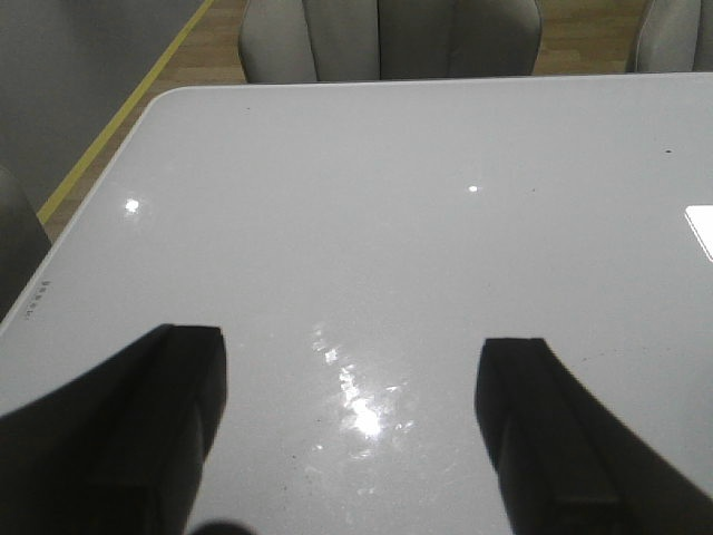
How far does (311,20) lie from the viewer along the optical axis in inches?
36.90

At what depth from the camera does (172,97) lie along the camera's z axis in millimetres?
745

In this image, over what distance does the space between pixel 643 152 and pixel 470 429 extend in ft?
1.293

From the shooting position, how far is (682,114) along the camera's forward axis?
64.6 centimetres

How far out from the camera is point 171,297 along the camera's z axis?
477 mm

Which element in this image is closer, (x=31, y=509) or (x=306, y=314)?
(x=31, y=509)

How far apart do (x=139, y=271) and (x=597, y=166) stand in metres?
0.472

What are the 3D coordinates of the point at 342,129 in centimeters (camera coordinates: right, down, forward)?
(-1.8, -13.8, 66.6)

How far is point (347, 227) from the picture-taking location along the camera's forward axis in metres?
0.532

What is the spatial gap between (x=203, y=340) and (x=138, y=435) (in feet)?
0.088

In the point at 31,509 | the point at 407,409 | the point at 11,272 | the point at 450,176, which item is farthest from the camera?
the point at 11,272

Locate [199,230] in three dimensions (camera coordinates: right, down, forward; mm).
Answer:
(-156, -13, 542)

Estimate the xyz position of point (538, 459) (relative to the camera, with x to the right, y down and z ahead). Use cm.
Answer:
(2.5, 3.0, 7.7)

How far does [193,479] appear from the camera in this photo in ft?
0.299

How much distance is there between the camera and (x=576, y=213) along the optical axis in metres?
0.529

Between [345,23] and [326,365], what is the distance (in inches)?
28.40

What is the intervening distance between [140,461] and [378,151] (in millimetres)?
571

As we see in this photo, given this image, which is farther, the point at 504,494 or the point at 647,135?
the point at 647,135

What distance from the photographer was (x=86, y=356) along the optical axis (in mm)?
435

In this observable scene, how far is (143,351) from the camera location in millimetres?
98

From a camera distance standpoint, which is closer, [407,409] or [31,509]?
[31,509]

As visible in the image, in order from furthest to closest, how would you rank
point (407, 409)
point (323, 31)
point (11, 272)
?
point (323, 31), point (11, 272), point (407, 409)
